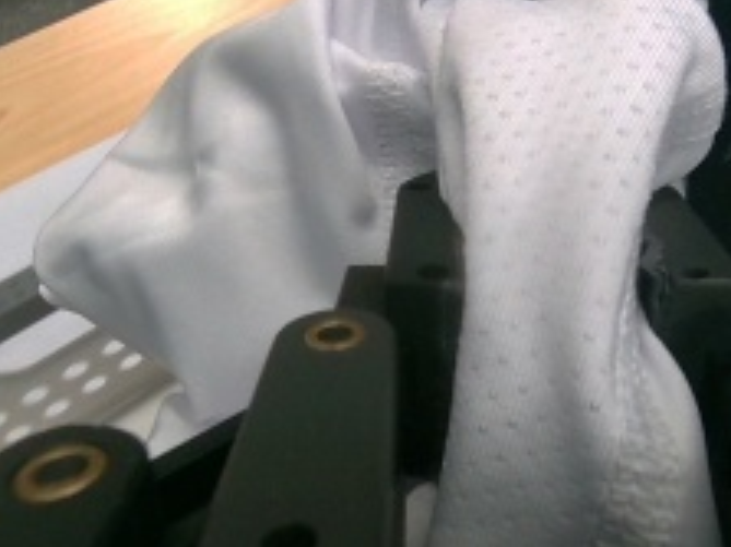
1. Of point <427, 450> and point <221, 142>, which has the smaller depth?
point <427, 450>
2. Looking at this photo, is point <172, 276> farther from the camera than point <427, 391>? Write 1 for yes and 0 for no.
1
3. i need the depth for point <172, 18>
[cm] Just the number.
42.3
